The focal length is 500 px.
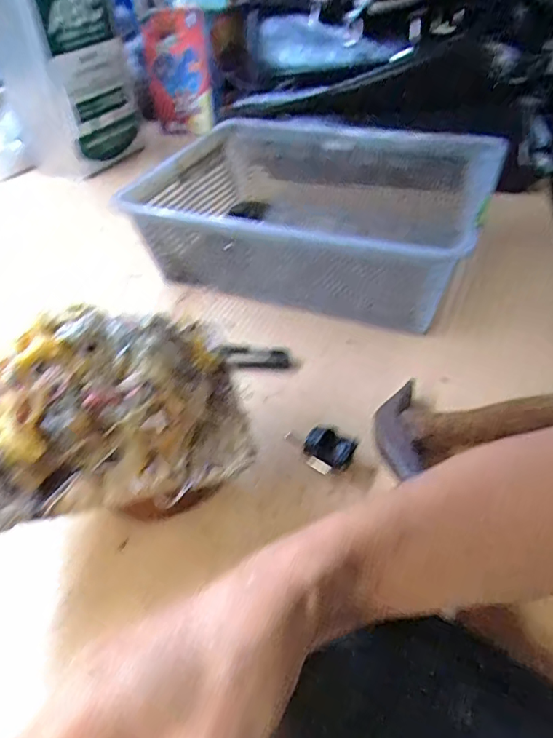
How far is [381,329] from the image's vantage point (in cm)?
42.7

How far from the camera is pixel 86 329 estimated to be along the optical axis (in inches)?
9.01

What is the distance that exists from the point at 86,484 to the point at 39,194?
1.824 feet

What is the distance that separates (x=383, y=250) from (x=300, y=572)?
0.802ft

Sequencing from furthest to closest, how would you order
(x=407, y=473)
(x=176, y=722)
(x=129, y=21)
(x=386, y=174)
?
(x=129, y=21)
(x=386, y=174)
(x=407, y=473)
(x=176, y=722)

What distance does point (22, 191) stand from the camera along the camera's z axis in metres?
0.672

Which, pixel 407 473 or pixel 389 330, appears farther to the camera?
pixel 389 330

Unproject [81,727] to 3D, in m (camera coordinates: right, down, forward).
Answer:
(-0.054, 0.100, 0.140)

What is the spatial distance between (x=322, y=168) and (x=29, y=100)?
0.419 metres

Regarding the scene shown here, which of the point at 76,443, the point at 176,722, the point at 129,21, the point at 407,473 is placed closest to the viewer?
the point at 176,722

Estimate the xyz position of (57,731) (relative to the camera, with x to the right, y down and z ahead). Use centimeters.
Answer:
(-6.1, 10.1, 13.9)

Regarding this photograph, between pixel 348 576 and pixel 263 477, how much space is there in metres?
0.145

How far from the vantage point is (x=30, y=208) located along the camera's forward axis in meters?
0.632

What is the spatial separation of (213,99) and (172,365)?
2.257 feet

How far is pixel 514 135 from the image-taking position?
0.699 m

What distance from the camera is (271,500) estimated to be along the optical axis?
310 mm

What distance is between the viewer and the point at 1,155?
723 millimetres

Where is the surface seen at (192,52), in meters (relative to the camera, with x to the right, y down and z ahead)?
(-0.125, -0.471, 0.745)

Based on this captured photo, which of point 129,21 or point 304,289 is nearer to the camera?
point 304,289

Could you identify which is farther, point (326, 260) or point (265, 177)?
point (265, 177)

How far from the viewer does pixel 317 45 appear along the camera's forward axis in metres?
0.638

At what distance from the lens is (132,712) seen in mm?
142

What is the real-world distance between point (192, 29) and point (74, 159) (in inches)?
10.01
